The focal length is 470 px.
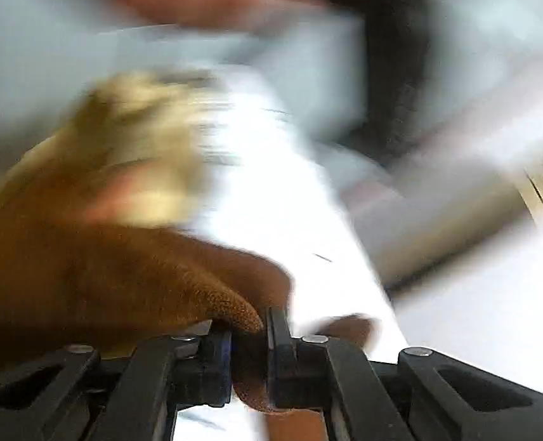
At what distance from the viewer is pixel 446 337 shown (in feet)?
4.13

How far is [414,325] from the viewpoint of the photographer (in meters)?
1.30

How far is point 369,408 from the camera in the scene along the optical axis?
7.1cm

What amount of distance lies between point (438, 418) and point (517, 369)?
1.34 metres

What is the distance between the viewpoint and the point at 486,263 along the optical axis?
1235mm

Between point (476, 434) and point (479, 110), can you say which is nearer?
point (476, 434)

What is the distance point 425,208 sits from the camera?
131.8cm

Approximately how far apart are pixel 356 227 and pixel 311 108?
661mm

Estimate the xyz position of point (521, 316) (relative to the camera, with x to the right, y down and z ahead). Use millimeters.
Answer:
(706, 274, 1180)

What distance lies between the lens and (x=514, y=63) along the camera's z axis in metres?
1.05

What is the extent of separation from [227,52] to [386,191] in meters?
0.87

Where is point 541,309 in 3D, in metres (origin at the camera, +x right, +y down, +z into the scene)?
(0.762, 0.254, 1.162)

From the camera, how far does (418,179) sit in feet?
4.37

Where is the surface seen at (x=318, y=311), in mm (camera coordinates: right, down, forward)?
(34, 65, 331)

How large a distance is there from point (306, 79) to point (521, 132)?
2.804ft

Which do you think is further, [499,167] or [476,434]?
[499,167]

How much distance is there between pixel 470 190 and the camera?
1274 millimetres

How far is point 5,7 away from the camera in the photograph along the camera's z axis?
321mm

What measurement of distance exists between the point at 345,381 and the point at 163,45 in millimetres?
544

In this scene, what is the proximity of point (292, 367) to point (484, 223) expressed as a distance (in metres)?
1.06
